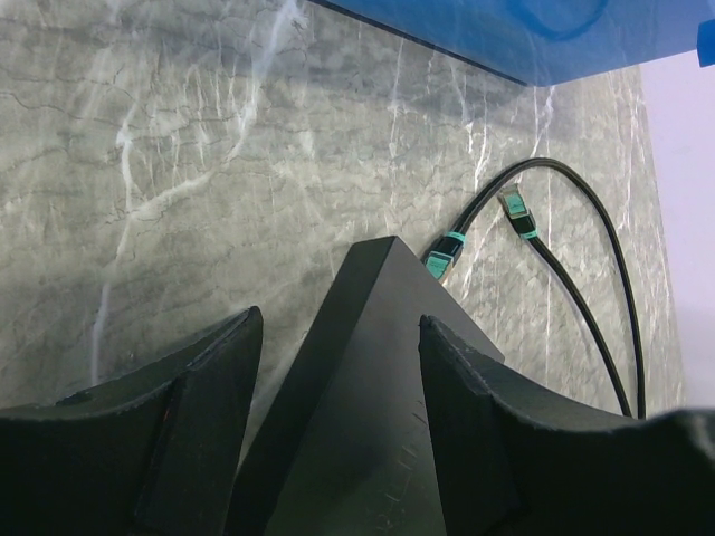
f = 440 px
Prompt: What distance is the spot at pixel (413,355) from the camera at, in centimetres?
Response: 16.7 centimetres or so.

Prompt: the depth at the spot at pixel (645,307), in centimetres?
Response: The depth is 51.4 centimetres.

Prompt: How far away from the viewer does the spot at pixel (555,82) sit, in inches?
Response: Roughly 12.5 inches.

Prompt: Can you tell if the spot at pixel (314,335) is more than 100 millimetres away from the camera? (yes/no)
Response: Yes.

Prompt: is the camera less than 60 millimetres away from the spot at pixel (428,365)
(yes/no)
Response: No.

